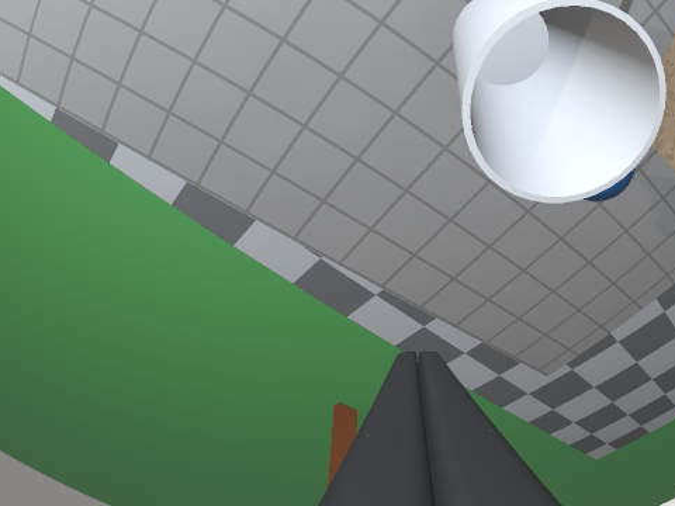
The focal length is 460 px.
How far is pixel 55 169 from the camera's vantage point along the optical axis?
121.8cm

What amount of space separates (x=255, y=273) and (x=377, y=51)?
1.236 meters

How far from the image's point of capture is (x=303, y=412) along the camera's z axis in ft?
6.409

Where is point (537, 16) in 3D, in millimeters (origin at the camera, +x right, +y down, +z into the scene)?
(108, -130, 212)

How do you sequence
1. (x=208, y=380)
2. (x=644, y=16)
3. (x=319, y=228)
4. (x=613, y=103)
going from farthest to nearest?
(x=208, y=380)
(x=319, y=228)
(x=644, y=16)
(x=613, y=103)

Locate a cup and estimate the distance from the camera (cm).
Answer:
(556, 94), 21.1 cm

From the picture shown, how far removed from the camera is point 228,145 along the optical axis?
11.15 inches

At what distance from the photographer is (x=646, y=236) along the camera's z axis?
30.3cm

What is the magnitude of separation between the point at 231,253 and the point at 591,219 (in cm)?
120.0

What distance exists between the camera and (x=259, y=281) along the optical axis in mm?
1452

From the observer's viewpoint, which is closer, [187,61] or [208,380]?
[187,61]

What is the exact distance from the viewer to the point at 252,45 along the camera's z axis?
24.1 centimetres

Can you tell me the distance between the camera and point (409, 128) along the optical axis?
26.8cm

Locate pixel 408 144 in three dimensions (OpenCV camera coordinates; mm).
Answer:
(43, -67, 275)

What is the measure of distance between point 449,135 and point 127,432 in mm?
2629

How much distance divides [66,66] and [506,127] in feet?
0.886

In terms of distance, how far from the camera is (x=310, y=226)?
320 mm

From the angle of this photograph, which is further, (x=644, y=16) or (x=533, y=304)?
(x=533, y=304)
